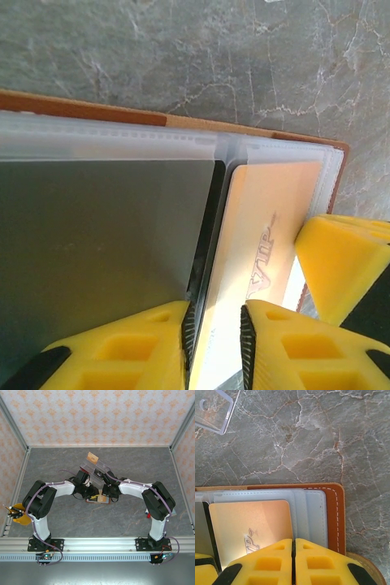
Prompt: Is the target, the dark grey card located at x=86, y=243, left or right of where the fingers are?
Response: Left.

Prompt: From where this photo was taken, how far away is the dark grey card located at x=86, y=243? Roughly is fine.
Response: 63 mm.

Prompt: Need the vertical delta between the gripper's pointing axis and the dark grey card located at x=86, y=243 in tool coordinates. Roughly is fine.
Response: Up by 36 mm.

